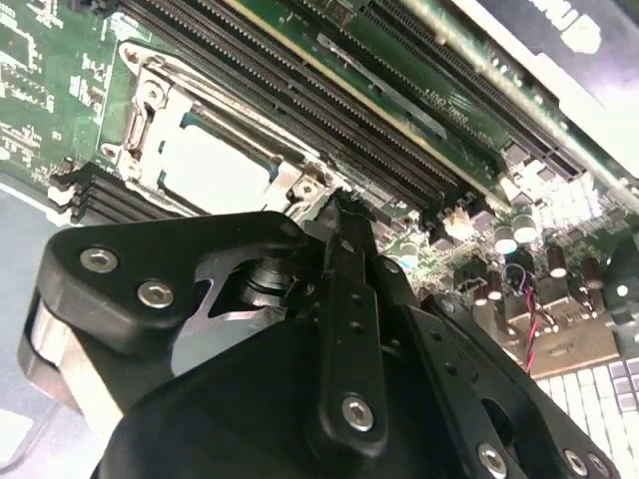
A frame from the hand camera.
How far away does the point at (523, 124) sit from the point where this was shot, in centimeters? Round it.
12 cm
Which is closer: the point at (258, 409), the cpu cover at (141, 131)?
The point at (258, 409)
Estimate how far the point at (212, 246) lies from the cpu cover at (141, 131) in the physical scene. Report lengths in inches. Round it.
4 in
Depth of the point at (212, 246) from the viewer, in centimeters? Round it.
9 cm
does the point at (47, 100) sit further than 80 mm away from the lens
Yes
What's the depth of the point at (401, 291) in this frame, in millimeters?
112 mm
